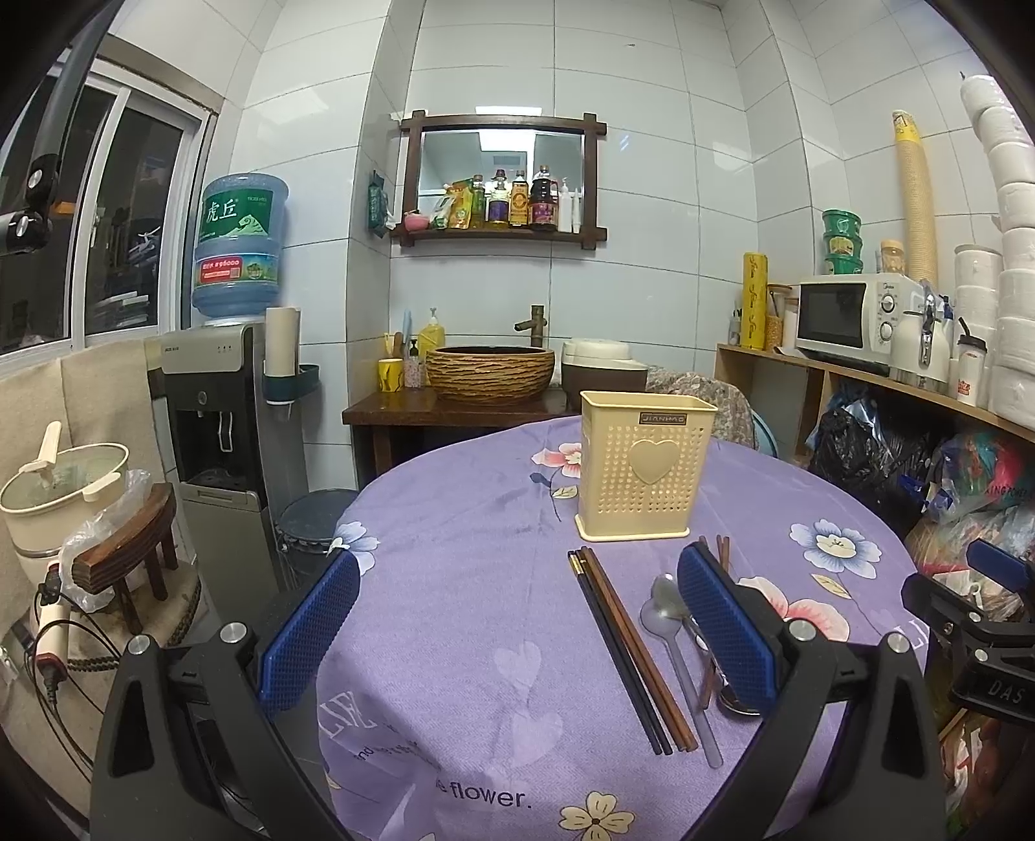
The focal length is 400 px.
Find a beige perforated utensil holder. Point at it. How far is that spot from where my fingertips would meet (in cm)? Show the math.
Where the fingertips would meet: pixel (518, 538), depth ≈ 13.1 cm
Beige perforated utensil holder: pixel (645, 445), depth ≈ 39.2 cm
Ahead = object depth - fingertip depth = 39.2 - 13.1 = 26.1 cm
Right of the fingertips ≈ 12.9 cm
Down from the fingertips ≈ -2.4 cm
Straight-line distance = sqrt(ahead^2 + right^2 + down^2) = sqrt(26.1^2 + 12.9^2 + (-2.4)^2) = 29.2 cm
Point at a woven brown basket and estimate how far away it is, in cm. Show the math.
Location: (472, 375)
Opposite edges: (427, 373), (550, 376)
Span in pixels = sqrt((550 - 427)^2 + (376 - 373)^2) = 123 px
Physical span ≈ 34.8 cm
Distance from the camera = focal length * physical span / span in pixels = 400 * 34.8 / 123 = 113.2 cm
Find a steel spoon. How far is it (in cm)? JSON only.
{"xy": [663, 626], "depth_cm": 28.2}
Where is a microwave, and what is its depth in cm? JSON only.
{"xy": [849, 316], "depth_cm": 79.1}
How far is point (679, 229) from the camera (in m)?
1.32
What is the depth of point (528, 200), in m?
1.21
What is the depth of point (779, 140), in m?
0.99
